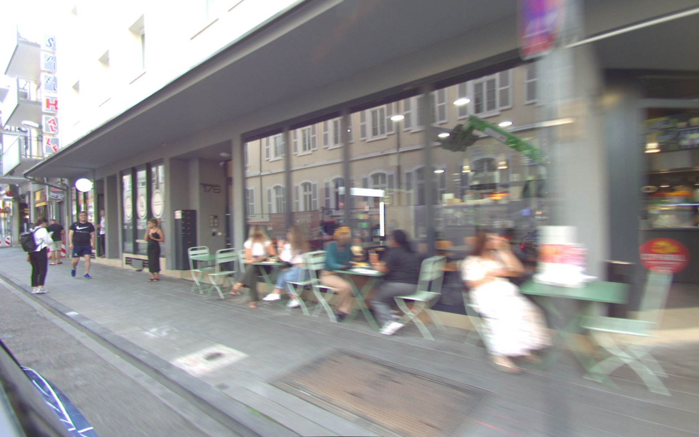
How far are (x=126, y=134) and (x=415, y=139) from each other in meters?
12.9

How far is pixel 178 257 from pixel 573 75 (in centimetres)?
956

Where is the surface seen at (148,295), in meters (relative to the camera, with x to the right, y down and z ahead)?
(-5.52, 2.15, 10.26)

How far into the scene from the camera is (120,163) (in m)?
11.9

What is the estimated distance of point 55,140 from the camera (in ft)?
55.0

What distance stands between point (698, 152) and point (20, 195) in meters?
35.0

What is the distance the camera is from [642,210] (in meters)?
4.12

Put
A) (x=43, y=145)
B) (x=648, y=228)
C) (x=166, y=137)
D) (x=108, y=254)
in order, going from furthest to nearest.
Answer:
(x=43, y=145)
(x=108, y=254)
(x=166, y=137)
(x=648, y=228)

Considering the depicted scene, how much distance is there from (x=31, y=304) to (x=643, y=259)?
10.8 meters

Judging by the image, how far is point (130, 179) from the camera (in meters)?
12.4

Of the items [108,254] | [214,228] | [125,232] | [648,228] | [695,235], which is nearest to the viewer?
[648,228]

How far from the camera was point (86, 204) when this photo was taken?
1482cm

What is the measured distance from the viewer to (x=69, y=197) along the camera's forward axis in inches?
650

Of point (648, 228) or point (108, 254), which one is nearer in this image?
point (648, 228)

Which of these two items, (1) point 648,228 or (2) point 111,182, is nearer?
(1) point 648,228

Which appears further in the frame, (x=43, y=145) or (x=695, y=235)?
(x=43, y=145)

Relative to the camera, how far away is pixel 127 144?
31.6 ft

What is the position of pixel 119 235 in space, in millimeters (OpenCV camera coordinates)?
(-7523, 579, 12156)

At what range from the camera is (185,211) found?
9496mm

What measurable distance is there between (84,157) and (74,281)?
402 cm

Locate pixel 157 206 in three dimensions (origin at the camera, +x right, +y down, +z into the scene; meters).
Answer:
(-5.24, -0.30, 10.21)

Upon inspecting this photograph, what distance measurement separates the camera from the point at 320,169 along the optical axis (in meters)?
9.87

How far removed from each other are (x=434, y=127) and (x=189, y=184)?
25.0 feet
